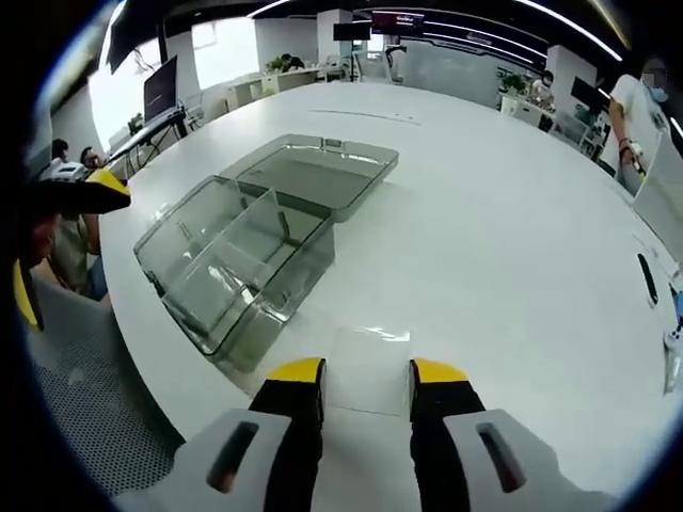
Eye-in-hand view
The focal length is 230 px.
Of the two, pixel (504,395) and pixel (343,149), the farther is pixel (343,149).
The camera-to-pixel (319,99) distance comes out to 583 mm.
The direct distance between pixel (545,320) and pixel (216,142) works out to 654 mm.
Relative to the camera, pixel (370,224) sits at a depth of 203 mm.
